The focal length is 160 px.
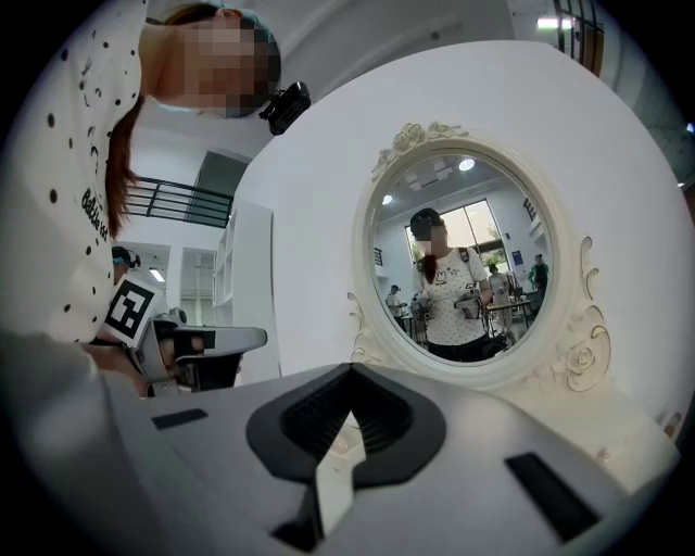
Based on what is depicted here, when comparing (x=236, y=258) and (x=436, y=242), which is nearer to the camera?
(x=436, y=242)

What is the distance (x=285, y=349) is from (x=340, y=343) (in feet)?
1.595

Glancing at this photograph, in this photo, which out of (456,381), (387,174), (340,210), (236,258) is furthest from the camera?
(236,258)

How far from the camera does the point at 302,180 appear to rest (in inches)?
32.35

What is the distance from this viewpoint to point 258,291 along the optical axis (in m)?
0.942

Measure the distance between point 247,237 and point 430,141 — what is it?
42.25 inches

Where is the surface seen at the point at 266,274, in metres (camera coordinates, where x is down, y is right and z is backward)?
(-0.046, -0.543, -1.001)

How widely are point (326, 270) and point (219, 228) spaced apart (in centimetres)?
332.8

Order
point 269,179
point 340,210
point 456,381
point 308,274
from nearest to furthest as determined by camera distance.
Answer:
point 456,381 < point 340,210 < point 308,274 < point 269,179

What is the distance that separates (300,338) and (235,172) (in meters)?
4.606

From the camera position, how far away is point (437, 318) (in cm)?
36.4

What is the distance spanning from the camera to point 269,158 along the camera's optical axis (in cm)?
140.8

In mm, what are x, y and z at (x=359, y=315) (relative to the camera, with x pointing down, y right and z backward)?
(100, 29, -475)

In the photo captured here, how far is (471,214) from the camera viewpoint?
1.060 ft

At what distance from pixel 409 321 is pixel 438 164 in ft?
1.448

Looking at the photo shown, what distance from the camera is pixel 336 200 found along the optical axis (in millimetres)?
608

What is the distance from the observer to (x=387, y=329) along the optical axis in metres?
0.409

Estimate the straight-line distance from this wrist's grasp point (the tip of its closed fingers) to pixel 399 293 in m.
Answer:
0.353

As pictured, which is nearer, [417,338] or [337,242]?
[417,338]

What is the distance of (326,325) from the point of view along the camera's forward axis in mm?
633

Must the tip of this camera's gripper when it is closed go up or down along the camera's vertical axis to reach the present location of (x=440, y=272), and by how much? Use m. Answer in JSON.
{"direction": "up", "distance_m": 0.076}

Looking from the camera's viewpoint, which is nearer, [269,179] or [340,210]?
[340,210]

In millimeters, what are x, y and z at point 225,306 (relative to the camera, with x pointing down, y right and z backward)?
(215, -1051, -1184)

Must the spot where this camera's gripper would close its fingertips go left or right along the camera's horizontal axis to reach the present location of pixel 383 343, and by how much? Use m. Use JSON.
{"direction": "right", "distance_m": 0.096}

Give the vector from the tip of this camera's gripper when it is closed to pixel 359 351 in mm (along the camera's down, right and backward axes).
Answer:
(157, 37, -362)

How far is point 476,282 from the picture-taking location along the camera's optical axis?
1.034ft

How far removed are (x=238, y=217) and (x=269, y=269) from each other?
1.339 feet
